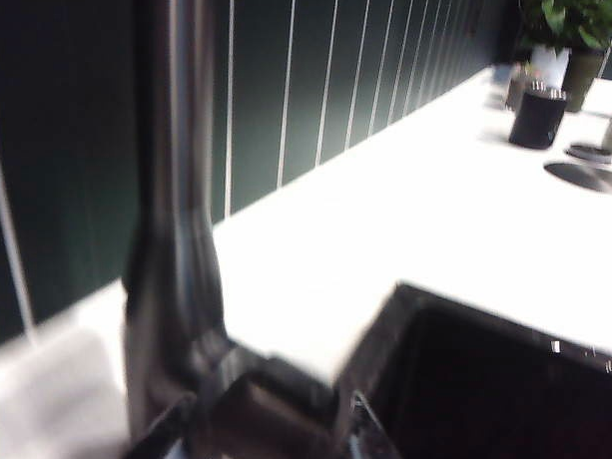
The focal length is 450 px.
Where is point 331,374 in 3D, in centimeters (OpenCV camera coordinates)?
(1.7, 9.5, 29.6)

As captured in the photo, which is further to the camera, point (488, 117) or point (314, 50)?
point (488, 117)

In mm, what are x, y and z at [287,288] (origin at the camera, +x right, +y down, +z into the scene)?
(-16, 50, 377)

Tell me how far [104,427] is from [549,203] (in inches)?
23.46

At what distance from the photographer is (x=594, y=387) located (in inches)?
13.09

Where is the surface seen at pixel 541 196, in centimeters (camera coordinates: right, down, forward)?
(33.4, -4.7, 63.7)

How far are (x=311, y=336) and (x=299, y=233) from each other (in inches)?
5.94

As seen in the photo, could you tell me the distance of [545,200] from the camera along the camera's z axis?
24.68 inches

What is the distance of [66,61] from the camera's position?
0.200 metres

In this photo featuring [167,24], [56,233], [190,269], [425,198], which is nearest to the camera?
[167,24]

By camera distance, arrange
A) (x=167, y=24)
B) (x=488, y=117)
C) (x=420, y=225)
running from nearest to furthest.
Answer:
(x=167, y=24) → (x=420, y=225) → (x=488, y=117)

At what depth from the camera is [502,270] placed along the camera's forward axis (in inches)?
17.40

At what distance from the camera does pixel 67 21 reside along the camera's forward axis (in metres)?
0.196

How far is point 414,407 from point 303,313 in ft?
0.488

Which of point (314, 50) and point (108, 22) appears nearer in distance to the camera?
point (108, 22)

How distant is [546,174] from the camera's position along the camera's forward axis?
2.394ft

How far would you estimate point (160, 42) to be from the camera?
5.24 inches

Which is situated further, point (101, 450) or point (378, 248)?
point (378, 248)

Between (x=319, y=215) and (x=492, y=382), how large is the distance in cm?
23.3

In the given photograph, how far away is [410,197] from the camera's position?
22.94 inches

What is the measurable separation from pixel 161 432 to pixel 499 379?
34.5 cm

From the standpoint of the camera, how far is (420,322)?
0.370 metres

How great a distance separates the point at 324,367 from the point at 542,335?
0.180 m
